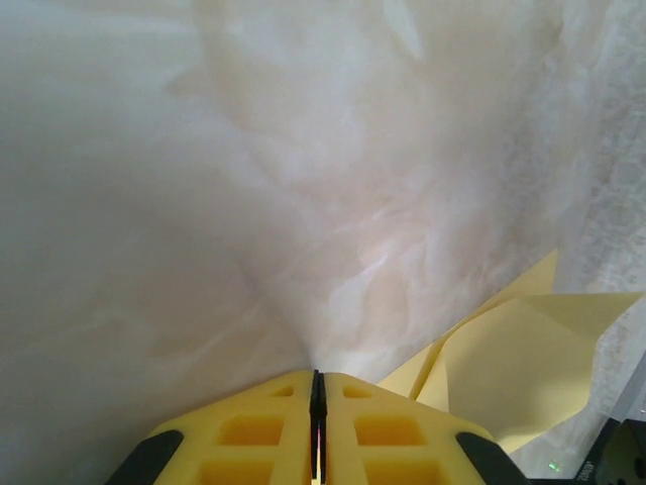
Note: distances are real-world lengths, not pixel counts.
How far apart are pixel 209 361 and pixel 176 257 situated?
2.2 centimetres

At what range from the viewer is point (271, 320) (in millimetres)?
83

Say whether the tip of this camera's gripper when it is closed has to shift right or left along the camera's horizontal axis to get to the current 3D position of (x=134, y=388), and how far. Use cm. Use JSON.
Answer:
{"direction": "left", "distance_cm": 3.2}

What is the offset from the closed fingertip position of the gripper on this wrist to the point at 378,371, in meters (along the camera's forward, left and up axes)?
(0.019, -0.017, -0.001)

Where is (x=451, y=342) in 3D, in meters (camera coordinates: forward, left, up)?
(0.138, -0.047, -0.034)

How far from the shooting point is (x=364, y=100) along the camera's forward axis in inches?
3.42

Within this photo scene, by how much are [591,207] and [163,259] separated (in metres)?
0.231

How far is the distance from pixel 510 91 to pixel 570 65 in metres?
0.051

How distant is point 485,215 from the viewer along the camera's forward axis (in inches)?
5.32

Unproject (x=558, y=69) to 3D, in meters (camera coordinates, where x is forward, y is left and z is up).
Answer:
(0.149, -0.092, 0.067)

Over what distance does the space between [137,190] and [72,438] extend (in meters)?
0.040

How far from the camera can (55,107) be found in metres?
0.051

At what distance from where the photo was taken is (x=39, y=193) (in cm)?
5.2

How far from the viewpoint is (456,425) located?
6.5 centimetres

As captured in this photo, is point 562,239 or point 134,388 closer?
point 134,388

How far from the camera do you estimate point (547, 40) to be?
0.451 feet

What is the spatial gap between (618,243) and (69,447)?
12.80 inches

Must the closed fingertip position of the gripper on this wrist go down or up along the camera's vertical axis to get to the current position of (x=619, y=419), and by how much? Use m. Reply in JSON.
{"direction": "down", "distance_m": 0.172}

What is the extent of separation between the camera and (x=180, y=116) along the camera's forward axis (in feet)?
0.203

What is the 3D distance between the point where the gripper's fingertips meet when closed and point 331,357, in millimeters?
9

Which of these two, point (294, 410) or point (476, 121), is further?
point (476, 121)

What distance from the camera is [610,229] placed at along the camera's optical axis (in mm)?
249

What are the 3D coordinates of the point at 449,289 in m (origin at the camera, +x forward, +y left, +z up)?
(0.130, -0.044, -0.014)

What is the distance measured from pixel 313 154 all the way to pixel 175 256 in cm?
3.4

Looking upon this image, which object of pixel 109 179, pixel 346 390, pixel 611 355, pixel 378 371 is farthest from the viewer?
pixel 611 355

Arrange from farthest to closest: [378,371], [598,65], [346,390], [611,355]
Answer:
[611,355]
[598,65]
[378,371]
[346,390]

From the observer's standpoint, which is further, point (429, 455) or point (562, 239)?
point (562, 239)
